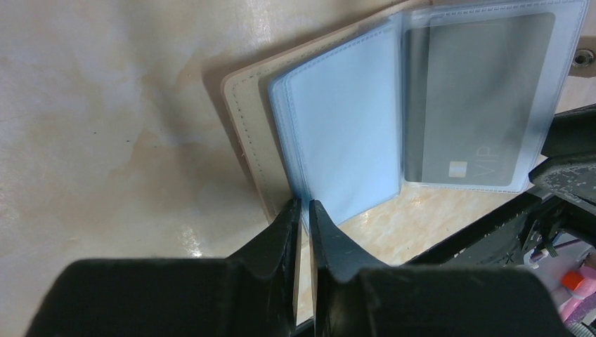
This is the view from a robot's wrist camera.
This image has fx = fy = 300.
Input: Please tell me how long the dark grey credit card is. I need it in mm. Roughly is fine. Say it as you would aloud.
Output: seventy-eight millimetres
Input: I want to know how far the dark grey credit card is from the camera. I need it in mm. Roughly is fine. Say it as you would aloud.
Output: one hundred twenty-seven millimetres
